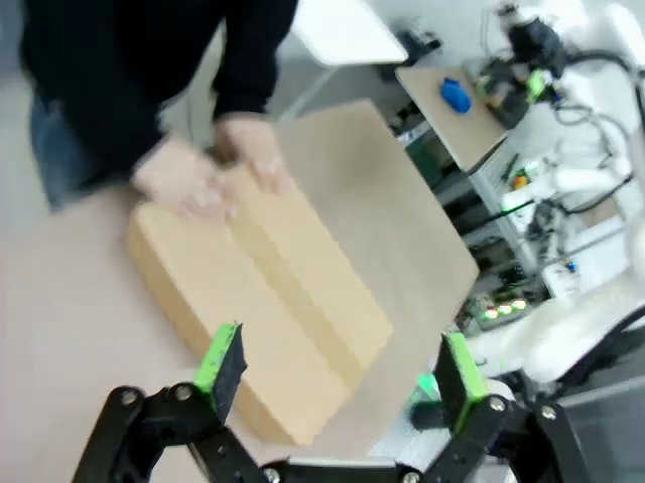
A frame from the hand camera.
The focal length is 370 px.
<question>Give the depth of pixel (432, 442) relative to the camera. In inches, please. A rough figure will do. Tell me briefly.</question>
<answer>The z-distance from the camera to pixel (432, 442) is 33 in.</answer>
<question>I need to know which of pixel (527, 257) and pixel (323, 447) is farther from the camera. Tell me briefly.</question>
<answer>Depth comparison of pixel (527, 257) and pixel (323, 447): the farther is pixel (527, 257).</answer>
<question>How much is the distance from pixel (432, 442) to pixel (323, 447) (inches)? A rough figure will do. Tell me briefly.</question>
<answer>The direct distance between pixel (432, 442) and pixel (323, 447) works out to 18 in.</answer>
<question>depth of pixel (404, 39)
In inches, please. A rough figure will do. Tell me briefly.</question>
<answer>Along the camera's viewing axis, pixel (404, 39) is 106 in out.</answer>
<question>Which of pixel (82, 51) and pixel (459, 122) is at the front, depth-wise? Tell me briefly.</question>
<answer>In the depth comparison of pixel (82, 51) and pixel (459, 122), the closer one is pixel (82, 51).</answer>
